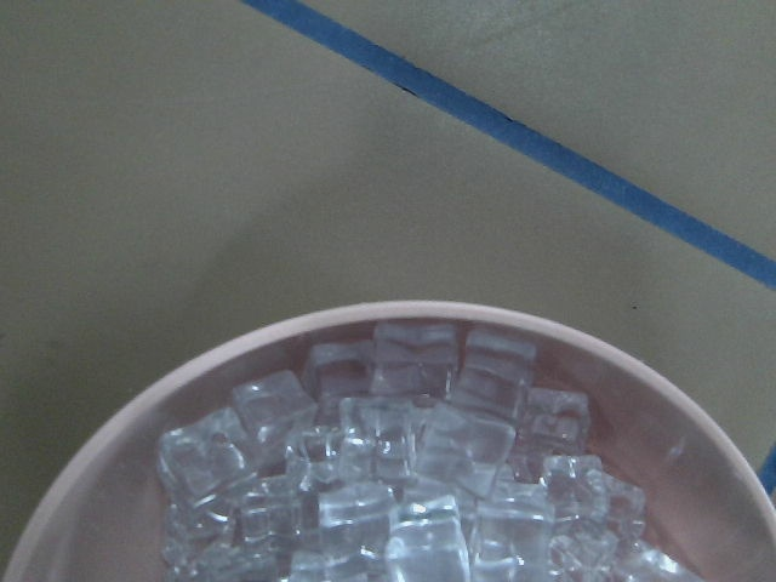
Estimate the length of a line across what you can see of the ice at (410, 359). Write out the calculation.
Real size ≈ 2.5 cm
Edge pixels: (375, 358), (457, 361)
Apparent size = √((457 − 375)² + (361 − 358)²) = 82 px
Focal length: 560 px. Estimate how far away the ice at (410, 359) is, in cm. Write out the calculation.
Depth = focal length × real size / apparent size = 560 × 2.5 / 82 = 17.1 cm
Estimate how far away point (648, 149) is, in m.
0.224
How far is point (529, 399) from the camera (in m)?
0.177
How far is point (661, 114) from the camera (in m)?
0.223
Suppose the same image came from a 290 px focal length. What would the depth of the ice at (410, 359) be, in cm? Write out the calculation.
Depth = focal length × real size / apparent size = 290 × 2.5 / 82 = 8.8 cm
